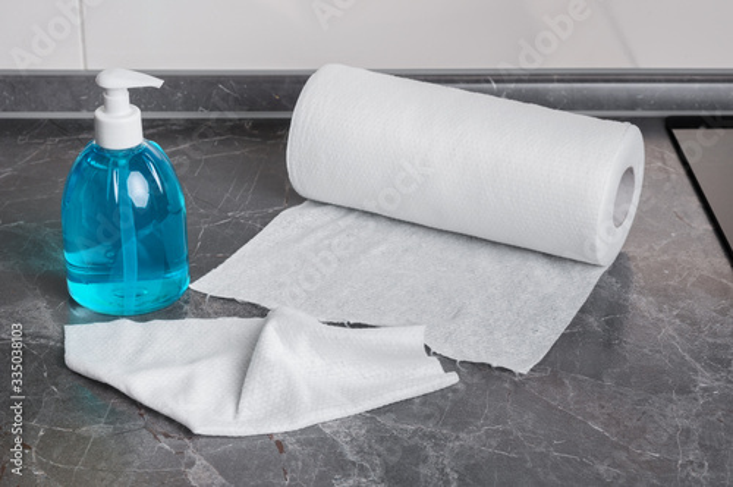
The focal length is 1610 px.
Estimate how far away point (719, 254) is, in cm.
108.4
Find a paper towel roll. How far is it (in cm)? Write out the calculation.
Pixel: (466, 162)
Edges: (291, 126), (636, 200)
Size in pixels = sqrt((636 - 291)^2 + (200 - 126)^2) = 353 px
Physical size ≈ 23.6 cm
Distance from the camera = focal length * physical size / size in pixels = 1610 * 23.6 / 353 = 107.6 cm
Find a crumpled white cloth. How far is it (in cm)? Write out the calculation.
Pixel: (255, 370)
Edges: (68, 361), (455, 376)
Size in pixels = sqrt((455 - 68)^2 + (376 - 361)^2) = 387 px
Physical size ≈ 22.3 cm
Distance from the camera = focal length * physical size / size in pixels = 1610 * 22.3 / 387 = 92.8 cm
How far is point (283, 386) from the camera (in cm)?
91.1
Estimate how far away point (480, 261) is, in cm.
107.1
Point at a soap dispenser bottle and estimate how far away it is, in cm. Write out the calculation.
Pixel: (123, 213)
Edges: (118, 69), (129, 313)
Size in pixels = sqrt((129 - 118)^2 + (313 - 69)^2) = 244 px
Physical size ≈ 14.6 cm
Distance from the camera = focal length * physical size / size in pixels = 1610 * 14.6 / 244 = 96.3 cm
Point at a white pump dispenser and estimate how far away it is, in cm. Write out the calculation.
Pixel: (120, 109)
Edges: (113, 148), (128, 69)
Size in pixels = sqrt((128 - 113)^2 + (148 - 69)^2) = 80 px
Physical size ≈ 4.7 cm
Distance from the camera = focal length * physical size / size in pixels = 1610 * 4.7 / 80 = 94.6 cm
